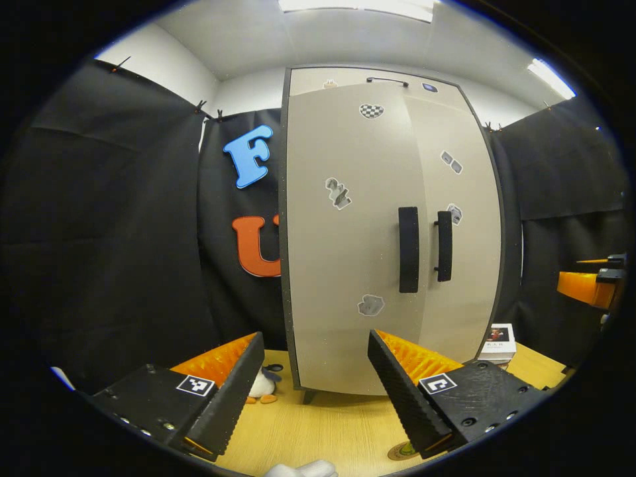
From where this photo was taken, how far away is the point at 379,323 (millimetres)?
358

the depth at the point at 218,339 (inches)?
39.0

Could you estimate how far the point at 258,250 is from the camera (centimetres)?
101.2

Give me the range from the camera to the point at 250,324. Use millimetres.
1024

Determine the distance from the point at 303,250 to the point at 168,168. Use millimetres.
804

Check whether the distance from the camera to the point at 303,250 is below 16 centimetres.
no

